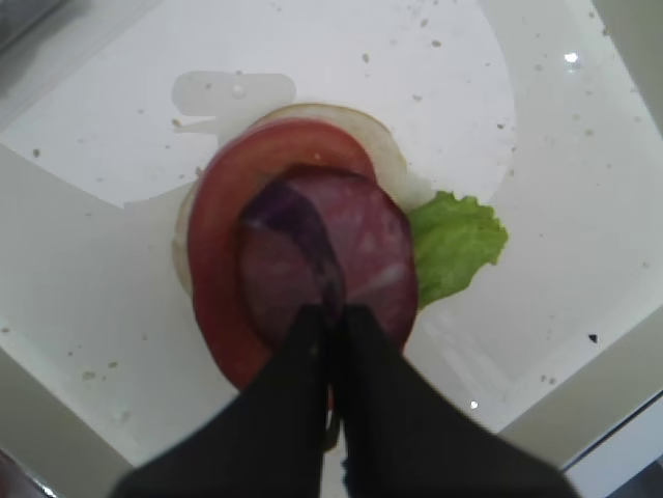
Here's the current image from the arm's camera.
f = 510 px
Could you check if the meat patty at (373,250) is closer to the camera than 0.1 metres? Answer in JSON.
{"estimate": false}
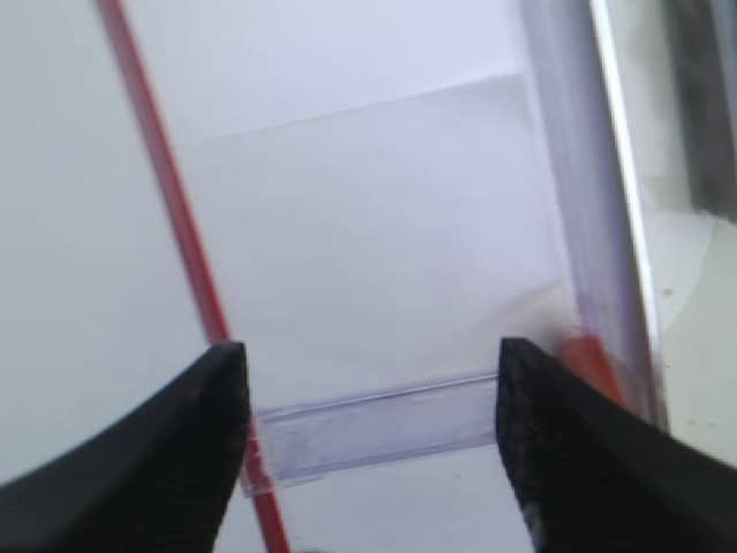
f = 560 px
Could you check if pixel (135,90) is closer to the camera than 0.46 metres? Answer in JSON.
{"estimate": true}
